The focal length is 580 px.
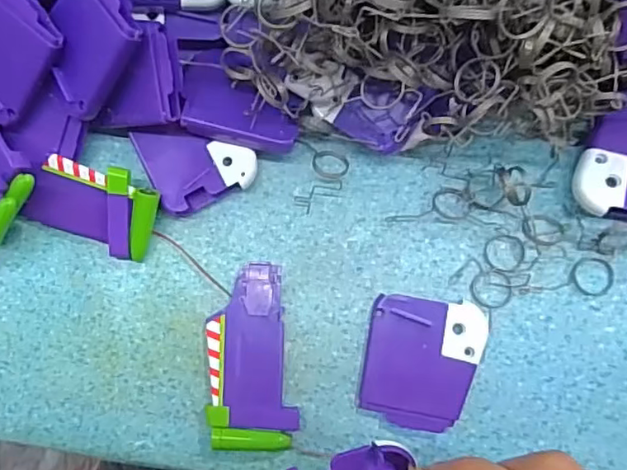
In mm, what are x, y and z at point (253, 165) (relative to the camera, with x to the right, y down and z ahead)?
(-31, -35, 287)

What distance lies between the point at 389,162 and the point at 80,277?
0.561ft

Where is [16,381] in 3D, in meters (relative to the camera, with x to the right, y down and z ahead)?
(-0.158, 0.078, 0.285)

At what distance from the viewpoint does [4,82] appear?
0.26 meters

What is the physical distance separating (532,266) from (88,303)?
222mm

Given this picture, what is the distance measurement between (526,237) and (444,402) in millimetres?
88

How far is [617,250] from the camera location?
297mm

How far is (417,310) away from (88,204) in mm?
171

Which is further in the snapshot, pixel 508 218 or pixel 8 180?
pixel 508 218

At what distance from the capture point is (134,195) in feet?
0.91

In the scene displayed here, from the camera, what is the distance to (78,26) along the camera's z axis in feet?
0.85

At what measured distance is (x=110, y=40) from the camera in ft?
0.82

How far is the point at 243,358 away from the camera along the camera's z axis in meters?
0.28

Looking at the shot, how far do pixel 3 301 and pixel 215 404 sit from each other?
127 millimetres

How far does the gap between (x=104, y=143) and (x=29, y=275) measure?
0.269ft

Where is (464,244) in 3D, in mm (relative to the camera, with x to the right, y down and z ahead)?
(72, 5, 298)

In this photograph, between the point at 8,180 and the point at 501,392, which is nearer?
the point at 8,180

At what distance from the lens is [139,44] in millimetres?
255

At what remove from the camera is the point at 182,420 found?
28.6 centimetres

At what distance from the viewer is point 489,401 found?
0.29 meters

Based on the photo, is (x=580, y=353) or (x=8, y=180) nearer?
(x=8, y=180)
